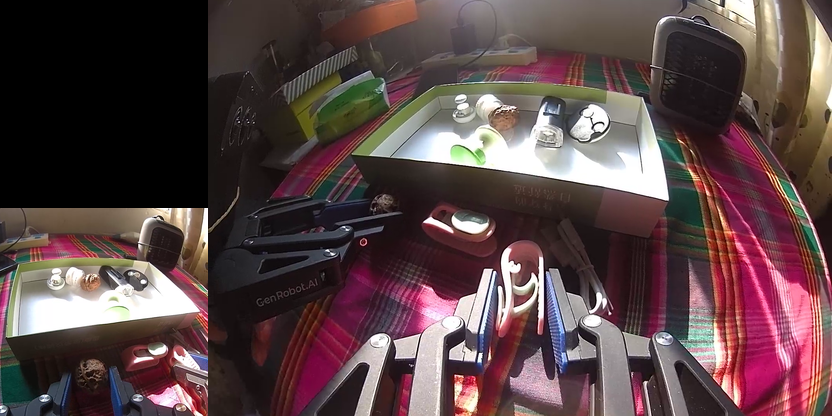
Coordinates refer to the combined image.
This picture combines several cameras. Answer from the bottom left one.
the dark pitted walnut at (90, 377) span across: 26mm
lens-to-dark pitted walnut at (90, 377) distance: 106mm
